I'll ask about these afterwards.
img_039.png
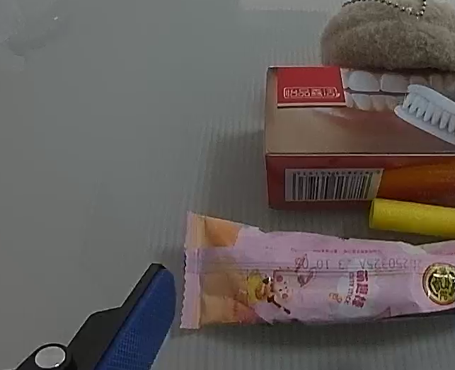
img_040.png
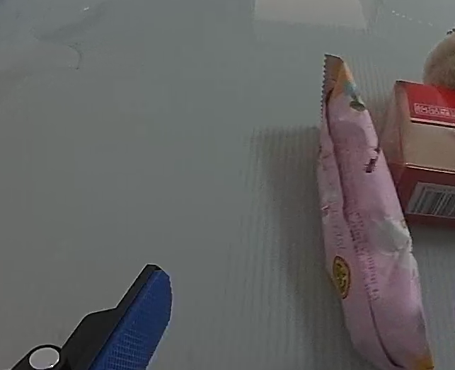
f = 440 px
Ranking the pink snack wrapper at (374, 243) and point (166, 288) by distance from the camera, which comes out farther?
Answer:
The pink snack wrapper at (374, 243).
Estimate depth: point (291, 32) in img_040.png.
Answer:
26.8 cm.
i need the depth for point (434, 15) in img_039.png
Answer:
16.4 cm.
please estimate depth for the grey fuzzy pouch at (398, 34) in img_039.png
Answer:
16.6 cm.
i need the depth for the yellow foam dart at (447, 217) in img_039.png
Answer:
15.4 cm.
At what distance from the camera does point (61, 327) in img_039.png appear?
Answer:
15.9 cm.
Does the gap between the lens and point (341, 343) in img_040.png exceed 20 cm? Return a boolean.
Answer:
False
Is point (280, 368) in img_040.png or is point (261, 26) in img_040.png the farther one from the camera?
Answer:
Point (261, 26) in img_040.png.
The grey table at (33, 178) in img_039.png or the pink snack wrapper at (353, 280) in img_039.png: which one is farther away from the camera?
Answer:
The grey table.
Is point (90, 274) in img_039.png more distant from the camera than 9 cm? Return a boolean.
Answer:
True
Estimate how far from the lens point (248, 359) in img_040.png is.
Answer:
14.2 cm.
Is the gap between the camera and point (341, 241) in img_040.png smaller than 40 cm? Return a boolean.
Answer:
True
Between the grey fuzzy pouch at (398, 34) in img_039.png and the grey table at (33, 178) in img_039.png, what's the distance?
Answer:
18.8 cm.
